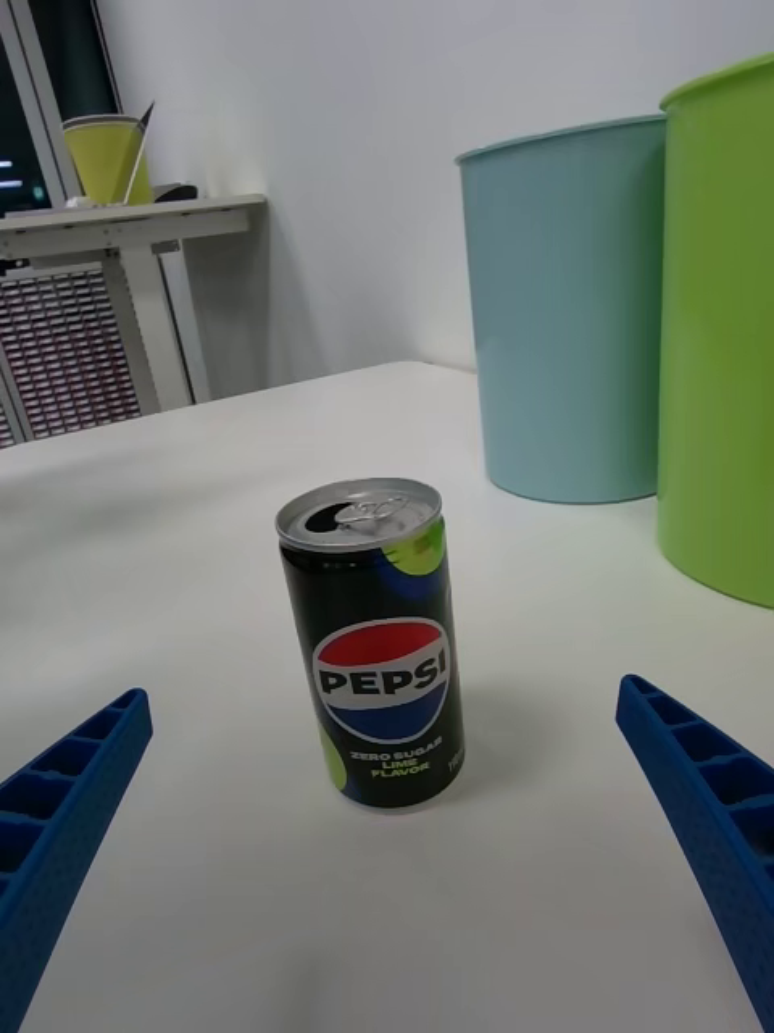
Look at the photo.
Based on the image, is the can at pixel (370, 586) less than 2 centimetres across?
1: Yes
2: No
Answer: 2
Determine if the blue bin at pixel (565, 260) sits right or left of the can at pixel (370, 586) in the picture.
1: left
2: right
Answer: 2
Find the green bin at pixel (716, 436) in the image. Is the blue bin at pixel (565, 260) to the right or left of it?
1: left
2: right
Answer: 1
